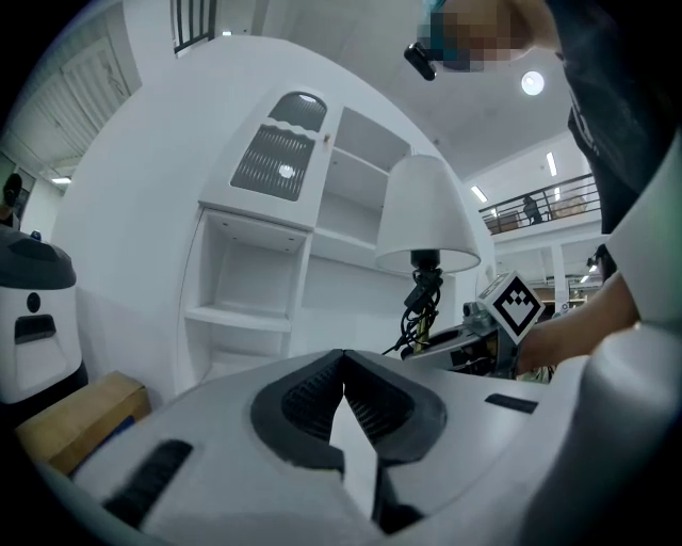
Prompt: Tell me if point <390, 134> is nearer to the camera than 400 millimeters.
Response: no

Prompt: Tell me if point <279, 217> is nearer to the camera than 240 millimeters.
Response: no

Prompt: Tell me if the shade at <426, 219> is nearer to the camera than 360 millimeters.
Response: yes

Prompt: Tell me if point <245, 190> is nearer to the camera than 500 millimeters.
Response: yes

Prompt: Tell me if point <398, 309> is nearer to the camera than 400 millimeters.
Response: no

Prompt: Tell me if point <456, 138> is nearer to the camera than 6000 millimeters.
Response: yes

